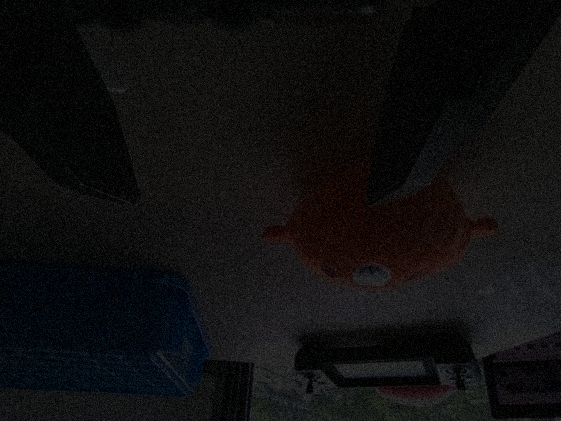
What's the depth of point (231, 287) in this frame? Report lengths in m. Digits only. 0.319
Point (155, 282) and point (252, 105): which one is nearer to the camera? point (252, 105)
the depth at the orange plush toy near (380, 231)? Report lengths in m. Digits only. 0.151
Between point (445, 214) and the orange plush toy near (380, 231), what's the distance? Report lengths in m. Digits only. 0.034
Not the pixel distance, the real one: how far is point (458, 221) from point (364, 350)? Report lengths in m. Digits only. 0.287
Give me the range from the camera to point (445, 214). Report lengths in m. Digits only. 0.159
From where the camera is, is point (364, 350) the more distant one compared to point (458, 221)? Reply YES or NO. YES
